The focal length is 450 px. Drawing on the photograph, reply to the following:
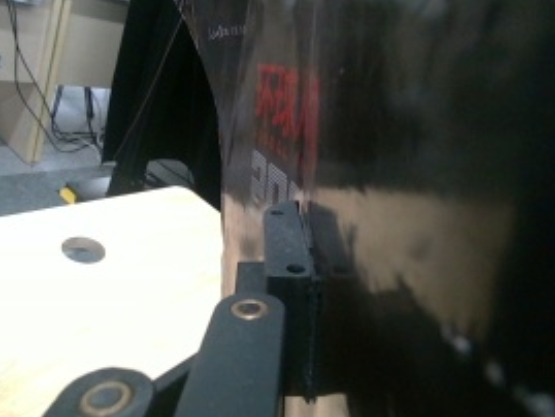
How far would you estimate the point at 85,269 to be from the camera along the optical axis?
48.8 centimetres

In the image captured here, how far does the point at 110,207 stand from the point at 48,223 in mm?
96

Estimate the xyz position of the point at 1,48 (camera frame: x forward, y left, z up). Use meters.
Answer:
(1.348, 0.856, 0.495)

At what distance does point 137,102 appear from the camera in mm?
1515

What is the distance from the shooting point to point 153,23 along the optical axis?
1.421m

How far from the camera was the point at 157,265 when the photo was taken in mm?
545

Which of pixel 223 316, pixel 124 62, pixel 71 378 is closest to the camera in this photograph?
pixel 223 316

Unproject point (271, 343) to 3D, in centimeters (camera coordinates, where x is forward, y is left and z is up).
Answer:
(6.5, 0.1, -2.0)

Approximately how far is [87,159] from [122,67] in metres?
0.596

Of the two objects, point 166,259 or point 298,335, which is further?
point 166,259

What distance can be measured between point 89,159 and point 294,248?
1.974m

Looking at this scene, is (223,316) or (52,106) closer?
(223,316)

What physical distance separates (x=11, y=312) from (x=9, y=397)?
0.090 meters

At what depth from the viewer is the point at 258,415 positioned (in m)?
0.052

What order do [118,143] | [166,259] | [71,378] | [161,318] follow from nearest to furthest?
1. [71,378]
2. [161,318]
3. [166,259]
4. [118,143]

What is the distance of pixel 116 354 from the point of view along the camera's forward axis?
1.349 ft

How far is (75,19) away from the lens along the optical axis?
1.490 metres

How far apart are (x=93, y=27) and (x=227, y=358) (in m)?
1.753

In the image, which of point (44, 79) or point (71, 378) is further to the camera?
point (44, 79)

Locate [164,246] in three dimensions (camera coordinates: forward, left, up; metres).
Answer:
(0.584, 0.150, -0.050)

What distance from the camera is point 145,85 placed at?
1.481 metres

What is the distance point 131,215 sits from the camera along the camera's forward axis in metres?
0.612

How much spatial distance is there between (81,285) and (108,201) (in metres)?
0.181
